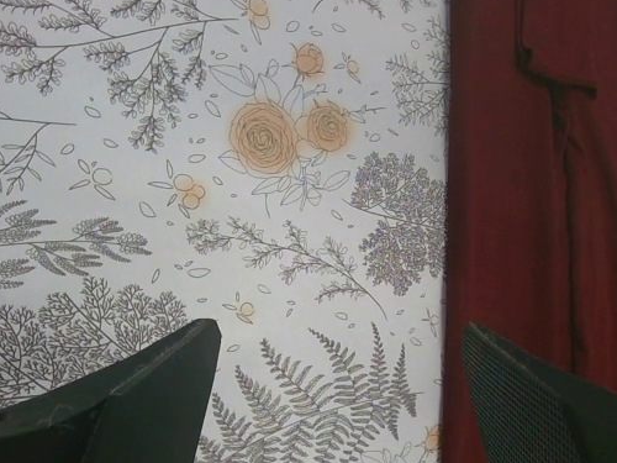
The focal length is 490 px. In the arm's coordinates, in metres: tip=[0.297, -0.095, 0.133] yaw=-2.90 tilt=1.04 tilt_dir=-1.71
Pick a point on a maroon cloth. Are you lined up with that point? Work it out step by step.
Maroon cloth: pixel (543, 250)
Where the gripper would land if lowered straight down: (215, 316)
Offset right in the picture ~ 0.254 m
Offset up in the picture ~ 0.048 m
Picture right, in the arm's axes = (cos(yaw), sin(yaw)) = (cos(-2.90), sin(-2.90)) = (-0.971, -0.239)
Picture up, in the arm's axes = (-sin(yaw), cos(yaw)) = (0.239, -0.971)
Move = offset right * picture right + offset up * picture up = 0.254 * (-0.971, -0.239) + 0.048 * (0.239, -0.971) = (-0.235, -0.107) m
Target = tip + move = (0.297, -0.095) + (-0.235, -0.107) = (0.062, -0.202) m
Distance to move = sqrt((-0.235)**2 + (-0.107)**2) = 0.258 m
Lined up (within 0.02 m)? 0.258 >= 0.02, so no
